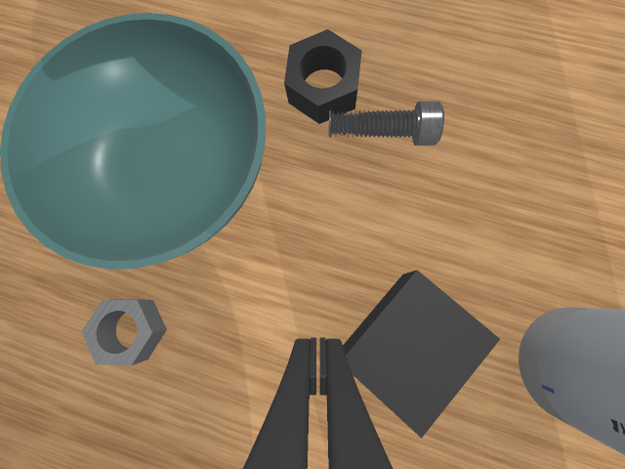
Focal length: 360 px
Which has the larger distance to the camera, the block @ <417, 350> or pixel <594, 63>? pixel <594, 63>
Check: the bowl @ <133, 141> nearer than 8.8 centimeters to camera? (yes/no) no
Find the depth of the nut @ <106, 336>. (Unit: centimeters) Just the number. 15.3
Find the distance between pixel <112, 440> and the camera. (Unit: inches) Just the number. 6.0
